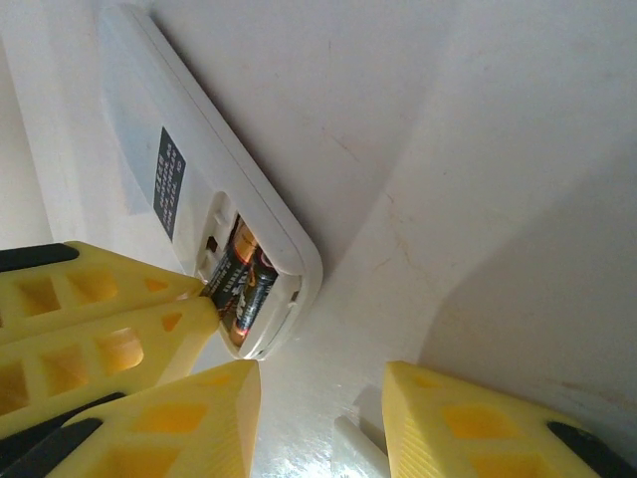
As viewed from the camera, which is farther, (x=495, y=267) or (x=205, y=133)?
(x=205, y=133)

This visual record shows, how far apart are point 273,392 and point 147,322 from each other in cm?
6.1

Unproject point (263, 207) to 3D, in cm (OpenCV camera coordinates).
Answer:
(-1.4, -0.8, 10.1)

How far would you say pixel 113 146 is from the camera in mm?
225

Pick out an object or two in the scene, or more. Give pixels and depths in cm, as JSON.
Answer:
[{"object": "remote control", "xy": [199, 159], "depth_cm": 10.5}, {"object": "batteries", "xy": [244, 283], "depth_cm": 10.6}]

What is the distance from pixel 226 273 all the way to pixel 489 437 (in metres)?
0.075

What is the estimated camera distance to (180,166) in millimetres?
114

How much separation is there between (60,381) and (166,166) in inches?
2.59

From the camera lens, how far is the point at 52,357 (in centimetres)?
8.7

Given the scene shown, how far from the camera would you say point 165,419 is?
71 millimetres

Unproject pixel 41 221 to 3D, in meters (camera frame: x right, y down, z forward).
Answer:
(-0.417, -0.026, 0.587)

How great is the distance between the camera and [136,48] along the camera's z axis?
123 millimetres

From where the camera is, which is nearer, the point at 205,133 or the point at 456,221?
the point at 456,221

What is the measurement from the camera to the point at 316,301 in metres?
0.111

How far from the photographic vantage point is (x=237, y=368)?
0.083 metres

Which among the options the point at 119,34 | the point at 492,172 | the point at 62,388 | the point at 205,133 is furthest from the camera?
the point at 119,34

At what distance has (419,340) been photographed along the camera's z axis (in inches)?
3.35
